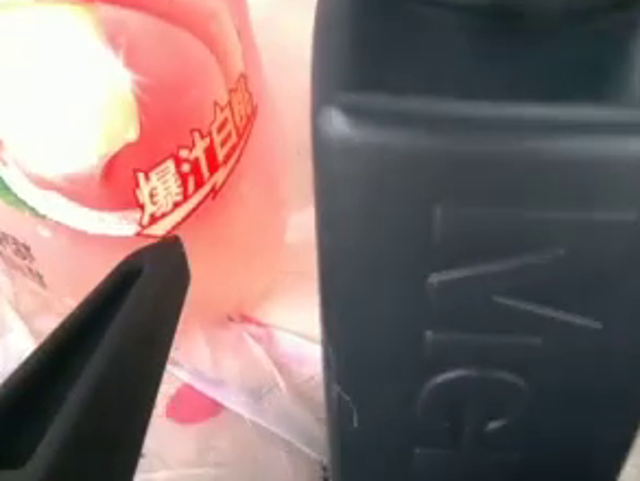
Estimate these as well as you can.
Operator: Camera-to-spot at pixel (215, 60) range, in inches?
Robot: 5.1 in
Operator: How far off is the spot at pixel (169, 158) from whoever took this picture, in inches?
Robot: 5.2 in
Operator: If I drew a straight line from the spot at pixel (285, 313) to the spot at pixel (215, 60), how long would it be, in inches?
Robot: 2.6 in
